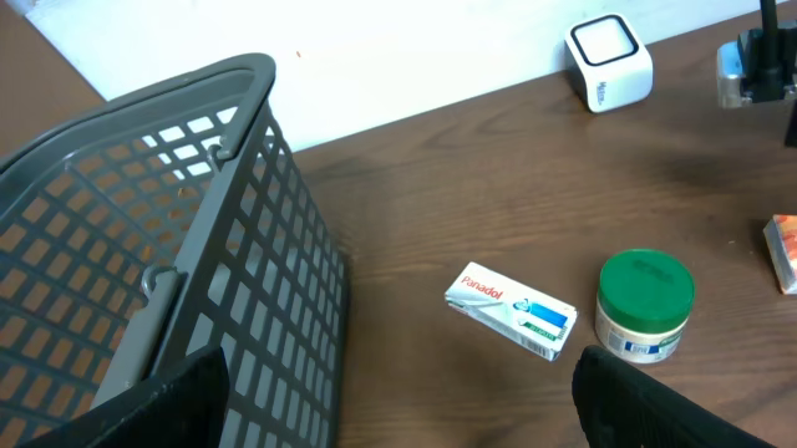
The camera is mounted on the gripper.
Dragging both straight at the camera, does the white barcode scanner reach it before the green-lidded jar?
No
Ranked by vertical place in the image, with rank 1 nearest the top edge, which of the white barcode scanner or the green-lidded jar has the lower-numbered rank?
The white barcode scanner
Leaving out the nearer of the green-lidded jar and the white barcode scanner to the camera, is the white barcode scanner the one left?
Yes
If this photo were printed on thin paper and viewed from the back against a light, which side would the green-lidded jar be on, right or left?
Left
